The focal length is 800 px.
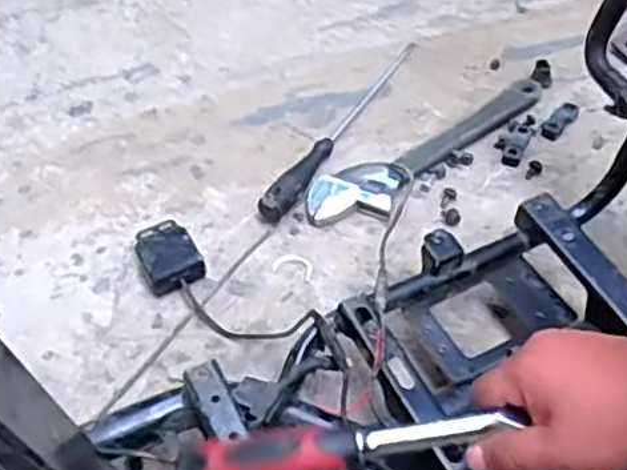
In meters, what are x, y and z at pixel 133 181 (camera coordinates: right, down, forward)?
(-0.177, -0.053, 0.803)

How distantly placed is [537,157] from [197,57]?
399mm

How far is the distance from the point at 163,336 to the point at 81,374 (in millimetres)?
70

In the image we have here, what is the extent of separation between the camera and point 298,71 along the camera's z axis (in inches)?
35.30

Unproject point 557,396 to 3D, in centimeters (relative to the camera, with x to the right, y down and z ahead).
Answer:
(13.3, 8.8, 43.5)

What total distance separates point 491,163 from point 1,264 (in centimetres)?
46.9

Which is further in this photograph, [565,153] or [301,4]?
[301,4]

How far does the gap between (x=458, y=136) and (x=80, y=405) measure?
430 mm

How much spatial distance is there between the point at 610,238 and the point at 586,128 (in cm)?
14.2

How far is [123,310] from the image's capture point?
0.701 metres

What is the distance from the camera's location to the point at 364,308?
1.948ft

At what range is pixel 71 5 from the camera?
3.293ft

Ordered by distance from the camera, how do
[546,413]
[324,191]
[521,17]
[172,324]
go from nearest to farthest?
[546,413] < [172,324] < [324,191] < [521,17]

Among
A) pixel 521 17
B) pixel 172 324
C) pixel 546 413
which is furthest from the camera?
pixel 521 17

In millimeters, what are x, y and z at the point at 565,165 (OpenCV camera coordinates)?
(247, -68, 778)

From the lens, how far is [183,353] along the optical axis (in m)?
0.672

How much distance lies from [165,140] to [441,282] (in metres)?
0.358

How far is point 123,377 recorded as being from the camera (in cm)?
65.9

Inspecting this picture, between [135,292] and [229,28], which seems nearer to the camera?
[135,292]

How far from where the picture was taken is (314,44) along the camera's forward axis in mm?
927

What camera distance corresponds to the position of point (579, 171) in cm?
77.1

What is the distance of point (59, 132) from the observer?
858mm

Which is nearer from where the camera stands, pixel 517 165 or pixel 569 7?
pixel 517 165
